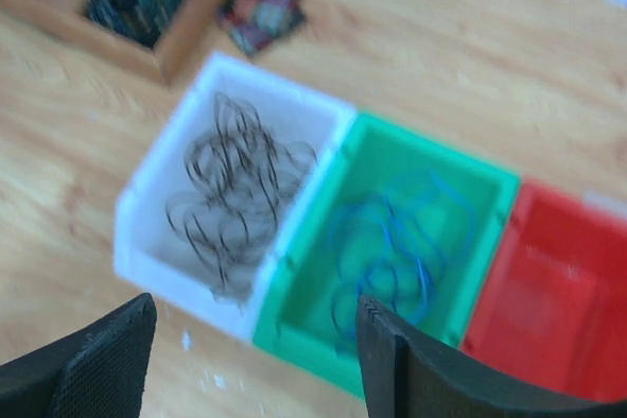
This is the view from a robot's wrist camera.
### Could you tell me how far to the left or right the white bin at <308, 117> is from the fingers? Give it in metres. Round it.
0.03 to the right

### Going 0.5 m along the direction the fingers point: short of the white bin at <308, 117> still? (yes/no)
No

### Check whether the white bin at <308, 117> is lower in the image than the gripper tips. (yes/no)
No

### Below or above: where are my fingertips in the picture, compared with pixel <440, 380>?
Above

